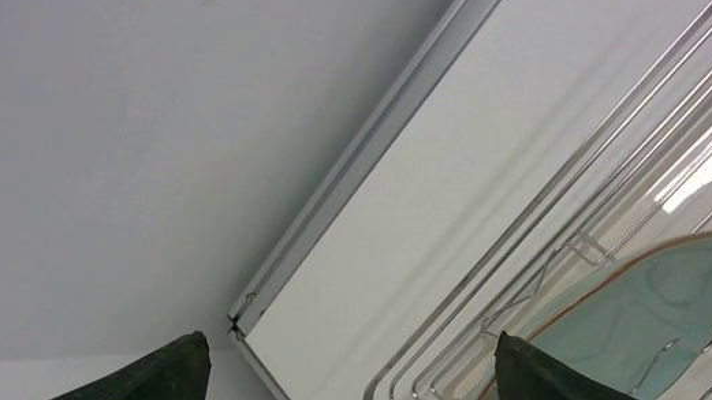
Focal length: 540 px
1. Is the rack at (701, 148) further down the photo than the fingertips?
No
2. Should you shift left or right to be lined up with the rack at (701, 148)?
Right
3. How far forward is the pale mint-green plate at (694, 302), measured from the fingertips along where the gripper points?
9.1 cm
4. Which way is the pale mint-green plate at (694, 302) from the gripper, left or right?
Right
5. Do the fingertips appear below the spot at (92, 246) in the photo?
Yes
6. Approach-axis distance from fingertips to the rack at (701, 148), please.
24.4 cm
